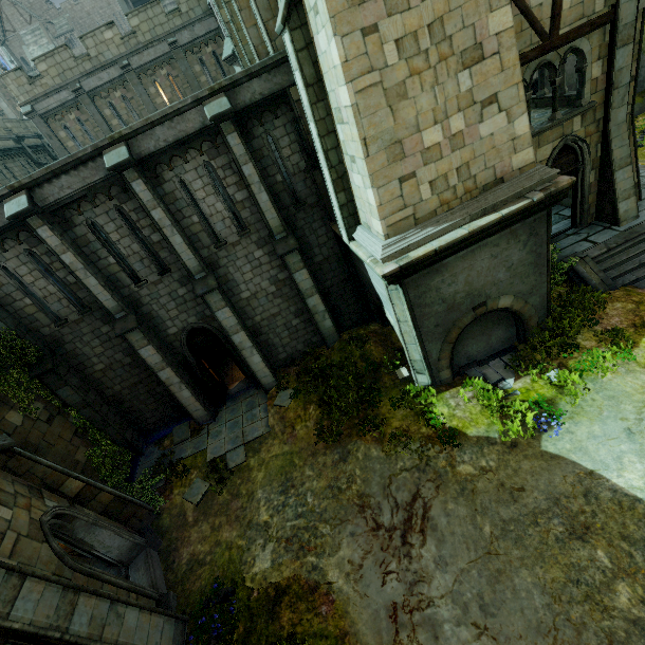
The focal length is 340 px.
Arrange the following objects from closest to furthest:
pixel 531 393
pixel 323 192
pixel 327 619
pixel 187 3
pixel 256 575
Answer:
pixel 327 619 → pixel 256 575 → pixel 531 393 → pixel 323 192 → pixel 187 3

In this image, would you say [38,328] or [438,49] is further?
[38,328]

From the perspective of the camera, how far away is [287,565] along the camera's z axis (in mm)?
9043

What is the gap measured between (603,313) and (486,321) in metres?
3.70

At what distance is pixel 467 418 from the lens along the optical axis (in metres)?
9.83

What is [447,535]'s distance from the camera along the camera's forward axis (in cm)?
815

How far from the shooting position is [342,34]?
21.7 feet

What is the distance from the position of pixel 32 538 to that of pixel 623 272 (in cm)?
1846

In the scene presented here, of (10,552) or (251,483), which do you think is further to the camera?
(251,483)

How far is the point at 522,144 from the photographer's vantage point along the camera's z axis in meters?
8.31

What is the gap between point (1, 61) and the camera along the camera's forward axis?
3750cm

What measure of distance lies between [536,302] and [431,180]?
17.7ft

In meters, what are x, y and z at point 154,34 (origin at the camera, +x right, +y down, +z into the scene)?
(-10.03, -17.24, 20.38)

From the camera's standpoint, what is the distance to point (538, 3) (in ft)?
30.0

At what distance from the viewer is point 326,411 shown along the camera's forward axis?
12.0m

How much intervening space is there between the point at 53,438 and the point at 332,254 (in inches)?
474

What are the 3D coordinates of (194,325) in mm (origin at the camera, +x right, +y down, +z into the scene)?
(-5089, 116, 13473)

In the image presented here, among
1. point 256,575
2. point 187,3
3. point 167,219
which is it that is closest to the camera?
point 256,575

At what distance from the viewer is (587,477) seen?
787cm

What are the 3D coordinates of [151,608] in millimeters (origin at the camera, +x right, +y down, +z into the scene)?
(-4171, 7001, 8309)

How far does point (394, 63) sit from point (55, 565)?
43.5 ft

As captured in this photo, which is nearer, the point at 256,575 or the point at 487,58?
the point at 487,58

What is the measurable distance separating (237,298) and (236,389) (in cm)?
446
